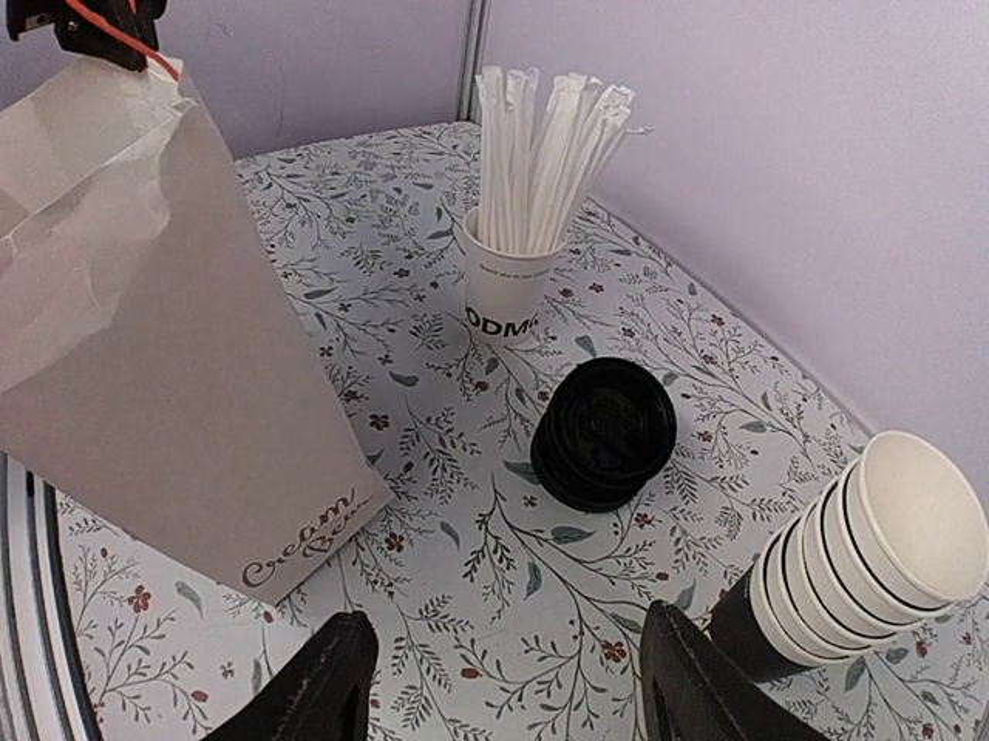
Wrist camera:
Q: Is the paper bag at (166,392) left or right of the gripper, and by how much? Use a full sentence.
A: The left/right displacement of the paper bag at (166,392) relative to the tool tip is 11.2 centimetres left.
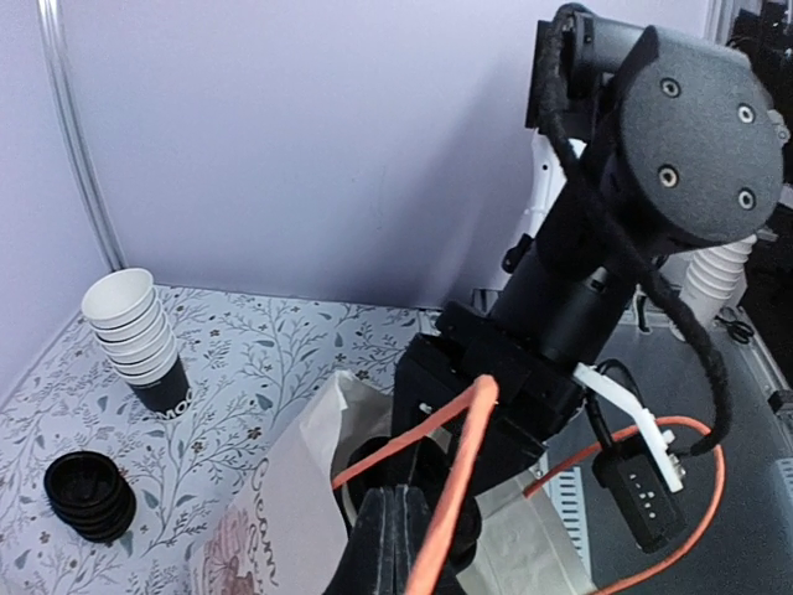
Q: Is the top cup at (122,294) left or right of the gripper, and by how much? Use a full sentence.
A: The left/right displacement of the top cup at (122,294) relative to the tool tip is 31.0 centimetres left.
